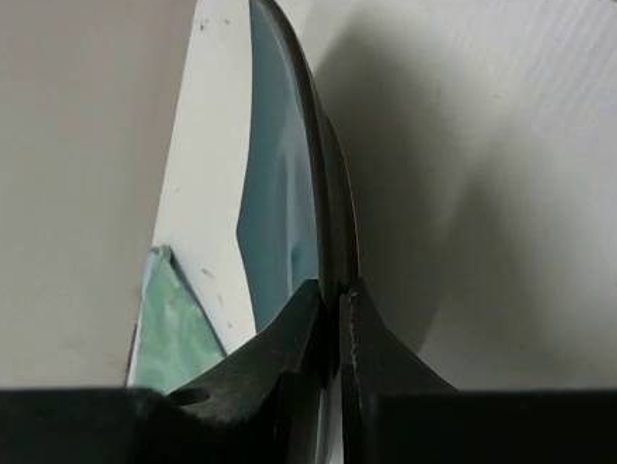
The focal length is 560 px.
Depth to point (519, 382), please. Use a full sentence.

The camera is separated from point (519, 382) by 7.1 in.

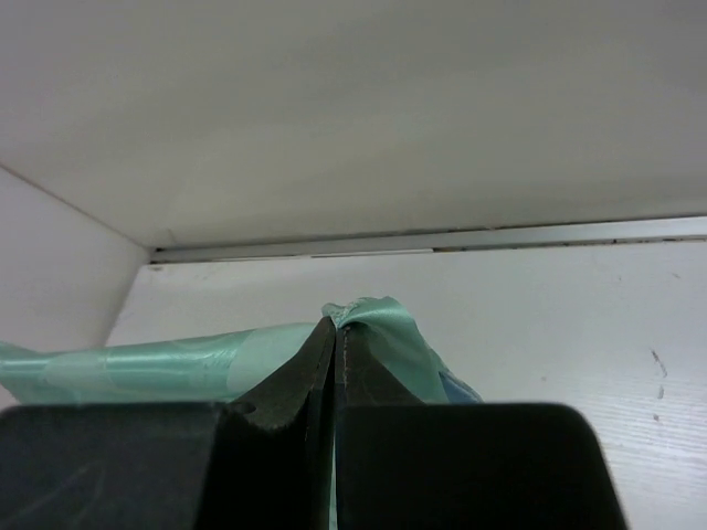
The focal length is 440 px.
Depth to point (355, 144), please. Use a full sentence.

The camera is separated from point (355, 144) by 17.9 in.

